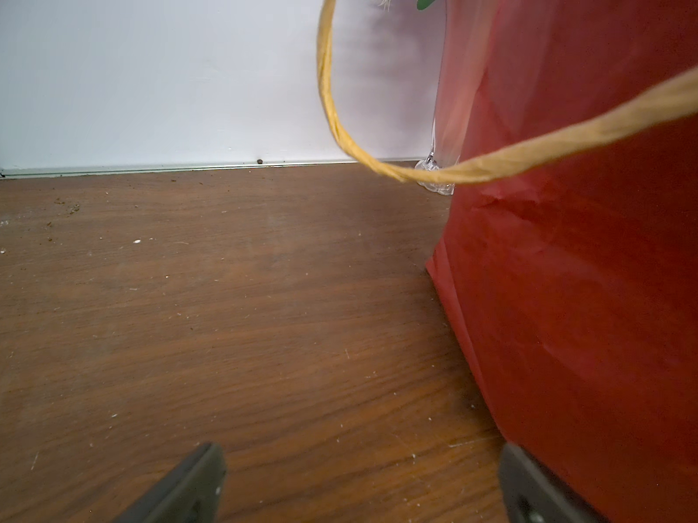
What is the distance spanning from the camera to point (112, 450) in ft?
0.581

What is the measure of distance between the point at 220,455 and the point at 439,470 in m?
0.154

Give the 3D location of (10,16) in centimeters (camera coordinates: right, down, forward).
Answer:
(-33.2, -22.6, 30.9)

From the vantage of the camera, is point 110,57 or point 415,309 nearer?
point 415,309

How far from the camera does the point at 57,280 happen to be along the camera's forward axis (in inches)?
10.31

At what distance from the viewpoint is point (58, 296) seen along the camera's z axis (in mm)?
251

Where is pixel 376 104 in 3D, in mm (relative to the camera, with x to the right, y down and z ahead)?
(43, -223, 458)

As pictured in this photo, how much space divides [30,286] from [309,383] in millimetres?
252

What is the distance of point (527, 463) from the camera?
0.069m

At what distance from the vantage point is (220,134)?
16.53 inches

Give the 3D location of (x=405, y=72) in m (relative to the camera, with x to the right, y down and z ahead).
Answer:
(0.083, -0.259, 0.440)

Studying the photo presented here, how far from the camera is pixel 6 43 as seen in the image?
0.316 meters

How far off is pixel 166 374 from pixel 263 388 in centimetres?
7.1

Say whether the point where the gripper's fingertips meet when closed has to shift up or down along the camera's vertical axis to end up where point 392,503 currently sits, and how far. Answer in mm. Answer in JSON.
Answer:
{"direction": "down", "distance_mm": 82}

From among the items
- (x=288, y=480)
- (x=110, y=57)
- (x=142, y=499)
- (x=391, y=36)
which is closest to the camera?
(x=142, y=499)

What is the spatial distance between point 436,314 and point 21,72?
0.493m

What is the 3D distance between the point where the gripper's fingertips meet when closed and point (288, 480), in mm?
114

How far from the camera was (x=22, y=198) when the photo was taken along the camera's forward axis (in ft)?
1.091

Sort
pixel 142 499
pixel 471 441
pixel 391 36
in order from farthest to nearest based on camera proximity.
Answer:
pixel 391 36 > pixel 471 441 > pixel 142 499

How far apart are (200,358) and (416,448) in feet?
0.555

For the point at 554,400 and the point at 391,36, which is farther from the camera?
the point at 391,36

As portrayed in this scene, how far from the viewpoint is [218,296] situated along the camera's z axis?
265mm

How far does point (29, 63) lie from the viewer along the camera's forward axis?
0.329 meters

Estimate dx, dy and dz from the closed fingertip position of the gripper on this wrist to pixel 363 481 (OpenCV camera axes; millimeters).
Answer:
(7, 74, 84)

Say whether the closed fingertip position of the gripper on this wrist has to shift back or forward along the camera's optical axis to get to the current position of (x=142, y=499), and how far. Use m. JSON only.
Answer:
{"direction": "back", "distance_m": 0.024}

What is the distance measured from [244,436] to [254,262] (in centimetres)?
15.3

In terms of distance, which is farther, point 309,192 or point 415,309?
point 309,192
